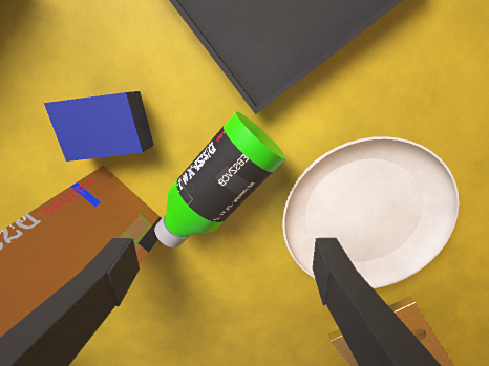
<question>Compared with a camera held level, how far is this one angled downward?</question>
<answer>~67°.</answer>
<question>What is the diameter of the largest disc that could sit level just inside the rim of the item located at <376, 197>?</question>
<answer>~0.163 m.</answer>
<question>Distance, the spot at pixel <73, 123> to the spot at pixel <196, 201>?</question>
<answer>~0.121 m.</answer>
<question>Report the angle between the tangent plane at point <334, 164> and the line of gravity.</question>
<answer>~74°.</answer>
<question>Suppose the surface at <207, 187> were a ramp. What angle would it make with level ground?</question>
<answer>~16°.</answer>
